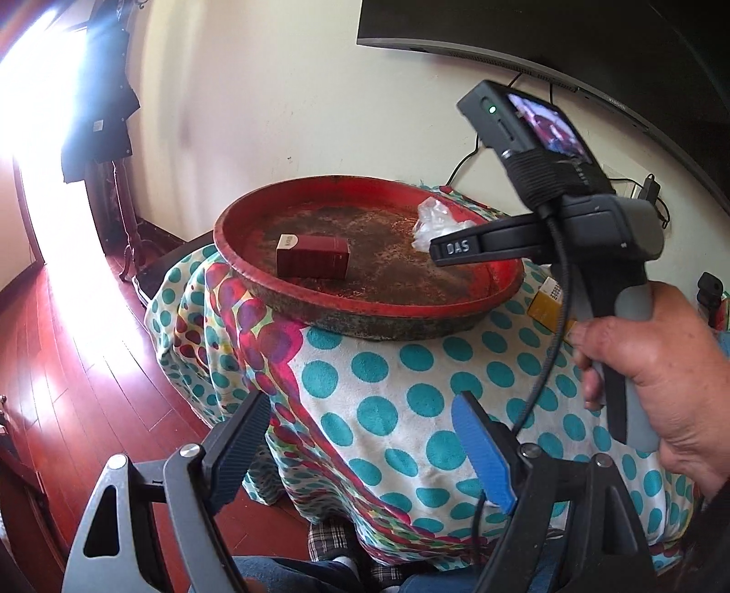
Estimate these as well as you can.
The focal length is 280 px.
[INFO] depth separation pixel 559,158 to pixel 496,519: 0.07 meters
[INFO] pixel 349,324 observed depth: 0.18 meters
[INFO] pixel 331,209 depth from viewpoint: 0.38 meters
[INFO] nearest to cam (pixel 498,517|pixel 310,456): Pixel 498,517
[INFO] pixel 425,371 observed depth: 0.18 meters
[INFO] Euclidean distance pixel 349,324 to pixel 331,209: 0.25 meters
